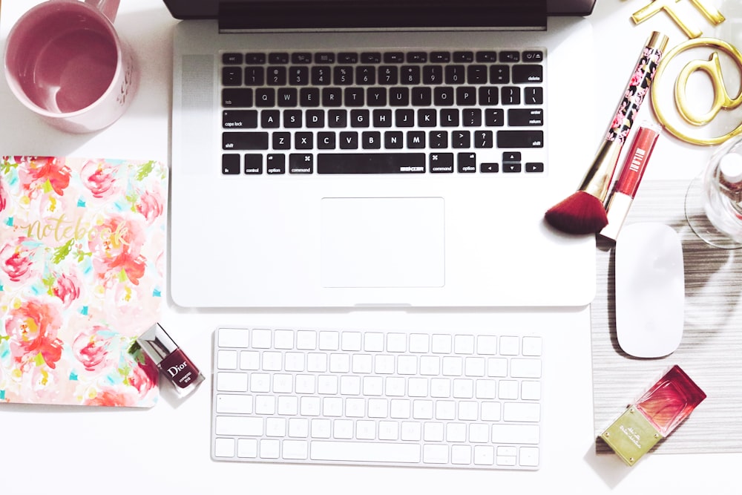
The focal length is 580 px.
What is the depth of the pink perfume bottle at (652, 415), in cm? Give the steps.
Opposite edges: (614, 452), (692, 379)
Physical span: about 11.0 cm
Apparent span = sqrt((692 - 614)^2 + (452 - 379)^2) = 107 px
Distance = focal length * physical span / apparent span = 580 * 11.0 / 107 = 59.6 cm
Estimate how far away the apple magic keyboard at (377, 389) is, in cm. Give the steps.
Opposite edges: (213, 394), (541, 402)
Physical span: about 34.8 cm
Apparent span = sqrt((541 - 213)^2 + (402 - 394)^2) = 328 px
Distance = focal length * physical span / apparent span = 580 * 34.8 / 328 = 61.5 cm
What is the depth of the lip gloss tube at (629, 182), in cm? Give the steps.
Opposite edges: (651, 125), (605, 237)
Physical span: about 12.9 cm
Apparent span = sqrt((651 - 605)^2 + (237 - 125)^2) = 121 px
Distance = focal length * physical span / apparent span = 580 * 12.9 / 121 = 61.8 cm
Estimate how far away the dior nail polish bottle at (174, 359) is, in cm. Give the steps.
Opposite edges: (146, 331), (195, 388)
Physical span: about 7.9 cm
Apparent span = sqrt((195 - 146)^2 + (388 - 331)^2) = 75 px
Distance = focal length * physical span / apparent span = 580 * 7.9 / 75 = 61.1 cm
